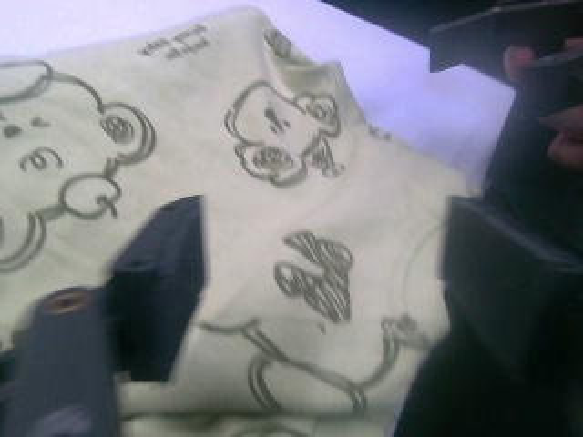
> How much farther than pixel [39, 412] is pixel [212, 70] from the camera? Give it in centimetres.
17.3 cm.
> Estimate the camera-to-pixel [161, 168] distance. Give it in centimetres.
17.4 cm.
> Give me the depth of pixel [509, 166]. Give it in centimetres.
30.5 cm.
